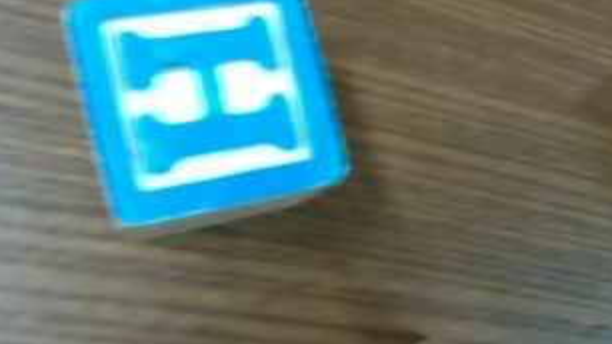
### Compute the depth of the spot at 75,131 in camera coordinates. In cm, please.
~11.2 centimetres

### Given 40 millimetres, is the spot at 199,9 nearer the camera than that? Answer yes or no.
No

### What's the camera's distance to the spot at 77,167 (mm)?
~111 millimetres

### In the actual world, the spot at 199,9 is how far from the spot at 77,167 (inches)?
~1.5 inches

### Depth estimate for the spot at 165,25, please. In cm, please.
~8.8 centimetres

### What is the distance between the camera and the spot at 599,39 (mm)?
~137 millimetres

